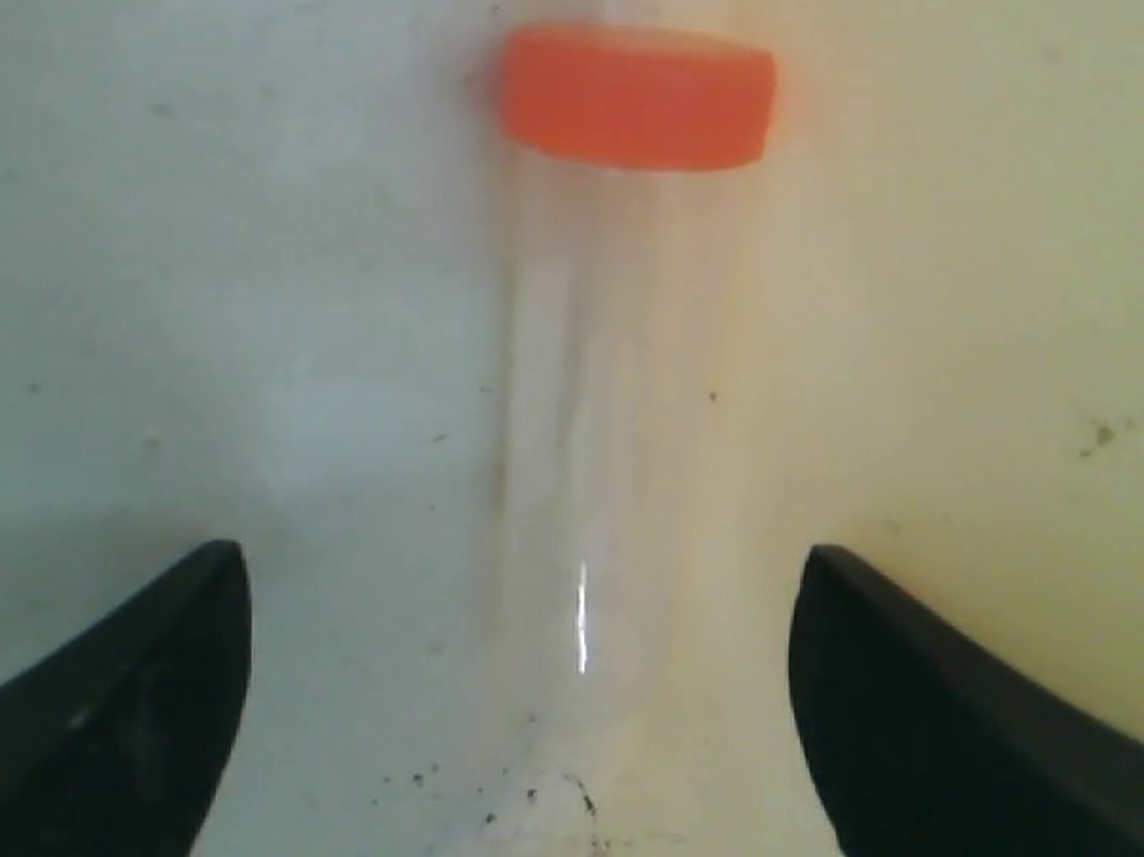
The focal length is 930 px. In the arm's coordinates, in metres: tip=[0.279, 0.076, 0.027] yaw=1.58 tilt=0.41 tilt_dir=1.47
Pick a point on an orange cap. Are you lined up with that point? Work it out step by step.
Orange cap: at (638, 99)
Spot straight below the gripper: (453, 496)
Offset right in the picture ≈ 0.017 m
Offset up in the picture ≈ 0.063 m
Picture right, in the arm's axes = (cos(yaw), sin(yaw)) = (cos(1.58), sin(1.58)) = (-0.009, 1.000)
Picture up, in the arm's axes = (-sin(yaw), cos(yaw)) = (-1.000, -0.009)
Move = offset right × picture right + offset up × picture up = 0.017 × (-0.009, 1.000) + 0.063 × (-1.000, -0.009) = (-0.063, 0.016) m
Goal = tip + move = (0.279, 0.076) + (-0.063, 0.016) = (0.216, 0.092) m
Length of the move = √((-0.063)² + 0.016²) = 0.065 m
Lined up (within 0.02 m)? 0.065 ≥ 0.02, so no
